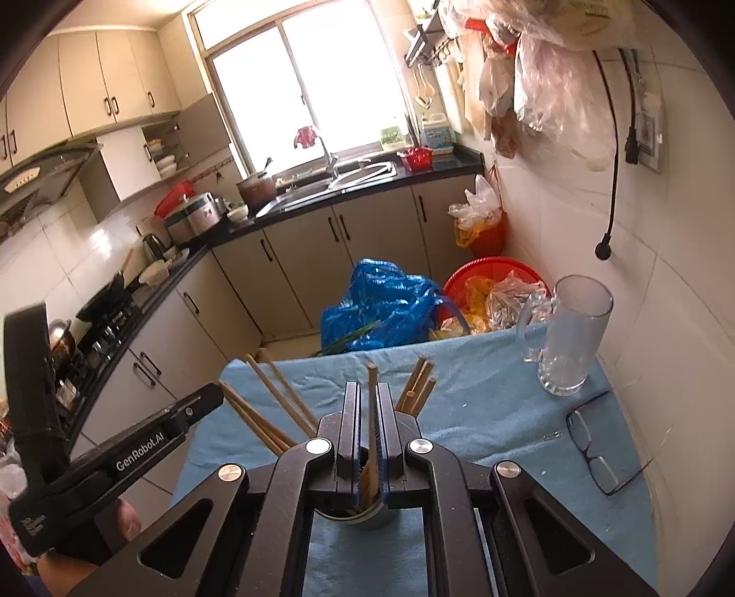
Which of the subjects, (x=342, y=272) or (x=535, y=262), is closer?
(x=535, y=262)

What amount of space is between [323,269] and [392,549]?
1.311 meters

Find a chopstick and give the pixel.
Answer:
[372, 413]

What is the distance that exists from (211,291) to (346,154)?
114.9 cm

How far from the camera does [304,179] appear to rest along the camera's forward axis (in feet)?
5.266

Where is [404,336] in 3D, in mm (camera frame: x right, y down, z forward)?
(92, 43, 627)

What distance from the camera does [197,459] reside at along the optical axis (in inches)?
15.38

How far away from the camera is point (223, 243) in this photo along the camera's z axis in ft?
4.396

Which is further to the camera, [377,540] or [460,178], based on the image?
[460,178]

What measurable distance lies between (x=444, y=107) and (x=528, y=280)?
3.718 feet

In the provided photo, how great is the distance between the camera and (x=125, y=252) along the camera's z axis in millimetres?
1232

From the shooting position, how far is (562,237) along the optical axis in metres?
0.567

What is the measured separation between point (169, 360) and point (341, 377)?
0.954m

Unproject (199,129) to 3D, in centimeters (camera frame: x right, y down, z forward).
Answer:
(-109.1, -125.6, 133.2)

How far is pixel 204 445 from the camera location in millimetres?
414

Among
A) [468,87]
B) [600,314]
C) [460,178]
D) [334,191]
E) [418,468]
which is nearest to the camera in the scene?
[418,468]

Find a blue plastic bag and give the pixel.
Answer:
(381, 303)

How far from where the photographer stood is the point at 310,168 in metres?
1.652

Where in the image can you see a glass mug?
[570, 340]

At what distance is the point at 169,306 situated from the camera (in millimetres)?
1039
